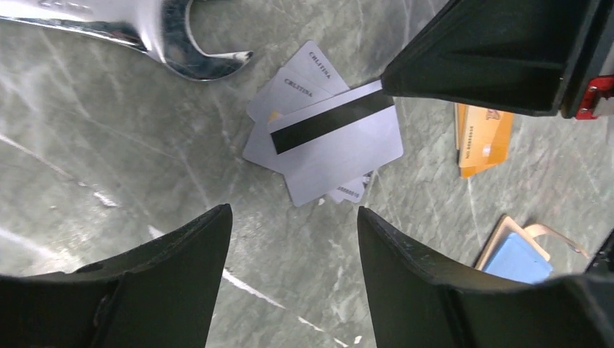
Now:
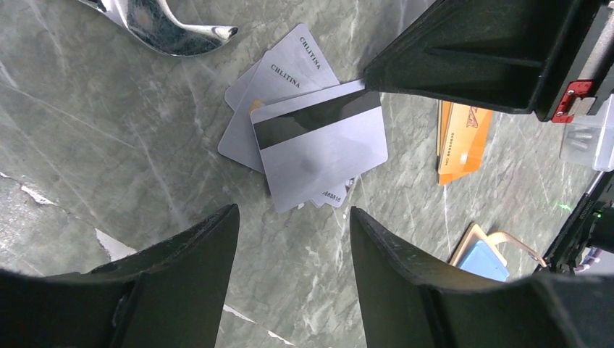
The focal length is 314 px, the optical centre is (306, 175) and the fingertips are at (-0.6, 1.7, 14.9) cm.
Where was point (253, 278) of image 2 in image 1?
[282, 268]
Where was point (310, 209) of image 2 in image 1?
[330, 205]
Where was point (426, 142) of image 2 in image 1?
[443, 137]
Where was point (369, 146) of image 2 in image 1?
[383, 144]
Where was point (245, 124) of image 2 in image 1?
[265, 132]
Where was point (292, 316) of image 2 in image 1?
[320, 304]
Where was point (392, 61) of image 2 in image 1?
[407, 67]
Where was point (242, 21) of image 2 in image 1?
[257, 45]
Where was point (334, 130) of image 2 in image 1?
[346, 132]
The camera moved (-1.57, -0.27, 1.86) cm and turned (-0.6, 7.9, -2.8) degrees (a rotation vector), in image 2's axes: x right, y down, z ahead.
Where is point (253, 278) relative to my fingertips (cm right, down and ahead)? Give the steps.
Same point in image 1: (282, 268)
Lens distortion: small
Without the rotation = (282, 268) rotated by (0.6, -7.9, 2.8) degrees = (233, 264)
Parallax in x = 233 - 253 = -20 px
Pixels from centre = 233 - 306 = -73 px
Depth = (focal length * move right - pixels from centre * move ahead) / parallax = (314 * (-1.57) - (-73) * 1.86) / (-20) = (-492.98 - (-135.78)) / (-20) = -357.2 / (-20) = 17.9 cm
Right of the camera = (x - centre x) * depth / focal length = (253 - 306) * 17.9 / 314 = -3.0 cm
Down from the camera = (y - centre y) * depth / focal length = (278 - 175) * 17.9 / 314 = 5.9 cm
Offset = (right, down, depth) - fingertips = (-3.0, 5.9, 17.9) - (-0.6, 1.7, 14.9) = (-2.4, 4.2, 3.0) cm
Between the fingers? no
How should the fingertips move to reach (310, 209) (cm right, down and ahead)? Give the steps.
Same point in image 1: (330, 205)
Lens distortion: small
Without the rotation = (330, 205) rotated by (0.6, -7.9, 2.8) degrees = (285, 202)
Parallax in x = 285 - 310 = -25 px
Pixels from centre = 285 - 306 = -21 px
Depth = (focal length * move right - pixels from centre * move ahead) / parallax = (314 * (-1.57) - (-21) * 1.86) / (-25) = (-492.98 - (-39.06)) / (-25) = -453.92 / (-25) = 18.2 cm
Right of the camera = (x - centre x) * depth / focal length = (310 - 306) * 18.2 / 314 = 0.2 cm
Down from the camera = (y - centre y) * depth / focal length = (209 - 175) * 18.2 / 314 = 2.0 cm
Offset = (right, down, depth) - fingertips = (0.2, 2.0, 18.2) - (-0.6, 1.7, 14.9) = (0.8, 0.3, 3.3) cm
Between the fingers? no
